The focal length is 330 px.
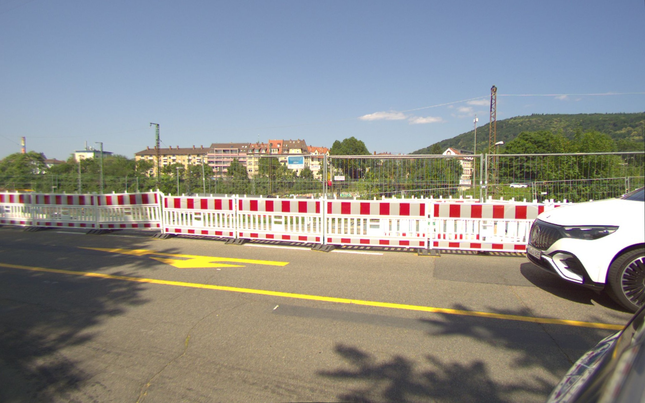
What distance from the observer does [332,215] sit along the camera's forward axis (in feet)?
24.6

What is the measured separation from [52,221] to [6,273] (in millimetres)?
7593

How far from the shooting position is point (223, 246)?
7538 mm

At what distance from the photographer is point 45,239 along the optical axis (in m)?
8.30

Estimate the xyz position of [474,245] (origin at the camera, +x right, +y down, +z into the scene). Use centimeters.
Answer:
(306, 90, 652)

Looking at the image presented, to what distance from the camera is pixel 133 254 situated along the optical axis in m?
6.78

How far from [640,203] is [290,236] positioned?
5684 millimetres

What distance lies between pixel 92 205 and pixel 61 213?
464cm

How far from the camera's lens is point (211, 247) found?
24.2 feet

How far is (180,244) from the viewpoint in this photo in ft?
25.1

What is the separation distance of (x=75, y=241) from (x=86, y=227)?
1.25 meters

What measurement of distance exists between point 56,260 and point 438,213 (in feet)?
24.1

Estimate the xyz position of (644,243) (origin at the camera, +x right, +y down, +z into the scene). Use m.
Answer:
(3.64, 0.50, 3.72)

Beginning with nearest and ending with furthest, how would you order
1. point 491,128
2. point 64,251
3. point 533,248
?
point 533,248
point 64,251
point 491,128

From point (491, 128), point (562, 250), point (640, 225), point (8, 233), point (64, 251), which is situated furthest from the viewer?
point (491, 128)

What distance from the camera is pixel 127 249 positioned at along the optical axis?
717 centimetres

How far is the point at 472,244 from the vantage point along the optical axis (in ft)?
21.4

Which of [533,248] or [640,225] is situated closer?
[640,225]

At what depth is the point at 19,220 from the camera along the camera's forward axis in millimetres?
11623

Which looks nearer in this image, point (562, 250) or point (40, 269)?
point (562, 250)

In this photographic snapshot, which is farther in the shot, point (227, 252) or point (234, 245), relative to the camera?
point (234, 245)

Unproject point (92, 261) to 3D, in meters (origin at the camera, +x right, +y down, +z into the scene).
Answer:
(-4.21, 1.14, 6.21)

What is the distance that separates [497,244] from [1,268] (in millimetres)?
8989
